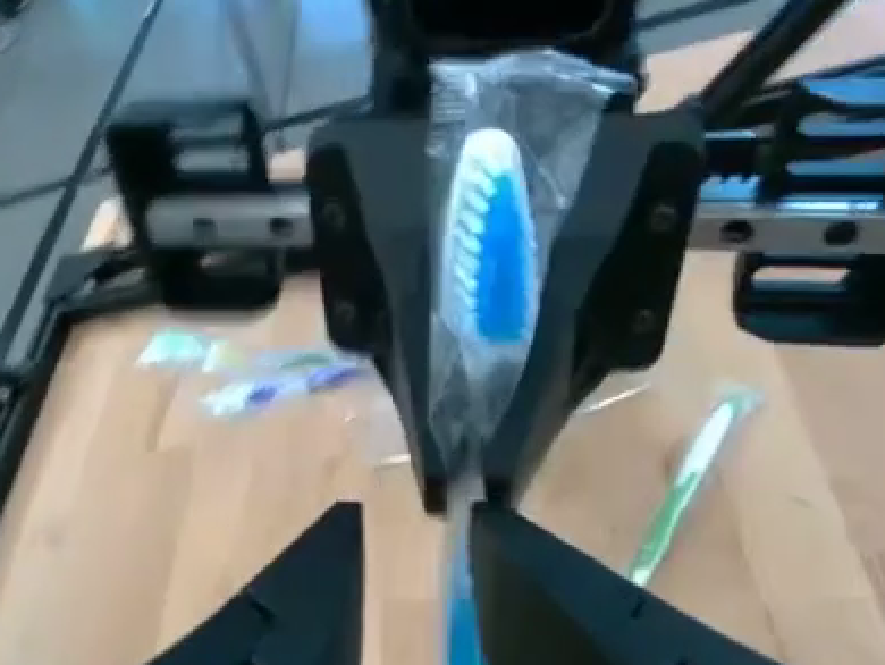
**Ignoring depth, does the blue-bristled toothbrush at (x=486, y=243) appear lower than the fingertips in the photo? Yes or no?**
no

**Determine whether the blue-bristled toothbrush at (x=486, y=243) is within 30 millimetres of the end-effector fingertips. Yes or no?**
no

